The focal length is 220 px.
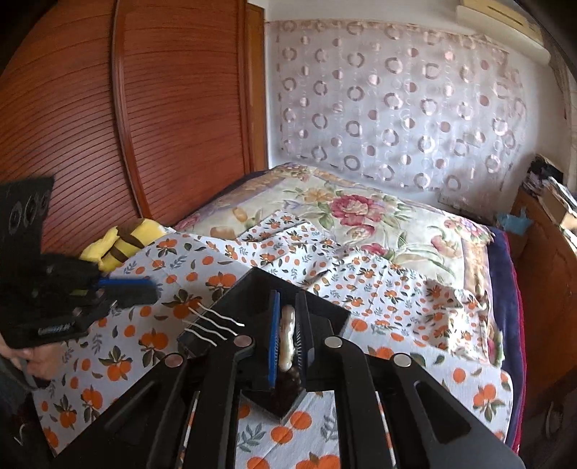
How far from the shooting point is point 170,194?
89.8cm

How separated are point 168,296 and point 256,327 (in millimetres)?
272

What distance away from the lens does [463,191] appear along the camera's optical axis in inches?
55.29

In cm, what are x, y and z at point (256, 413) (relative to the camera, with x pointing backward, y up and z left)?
(-17.4, -17.2, 3.1)

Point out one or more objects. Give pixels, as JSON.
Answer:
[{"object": "black tray", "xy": [317, 310]}, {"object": "pale beaded strand", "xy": [287, 339]}]

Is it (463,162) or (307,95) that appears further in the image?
(307,95)

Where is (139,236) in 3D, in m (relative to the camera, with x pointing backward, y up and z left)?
(-0.532, 0.019, 0.421)

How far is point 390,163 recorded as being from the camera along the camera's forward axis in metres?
1.689

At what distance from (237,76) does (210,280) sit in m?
1.150

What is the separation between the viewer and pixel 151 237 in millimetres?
552

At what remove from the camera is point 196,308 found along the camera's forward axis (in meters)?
0.281

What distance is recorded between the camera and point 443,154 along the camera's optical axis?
1.369 metres

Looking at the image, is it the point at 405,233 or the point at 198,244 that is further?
the point at 405,233

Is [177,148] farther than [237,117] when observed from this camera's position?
No

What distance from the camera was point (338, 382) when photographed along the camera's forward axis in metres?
0.065

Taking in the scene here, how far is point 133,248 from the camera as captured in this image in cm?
51.4

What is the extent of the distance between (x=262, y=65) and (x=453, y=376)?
7.934 feet

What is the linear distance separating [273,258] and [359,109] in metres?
1.613
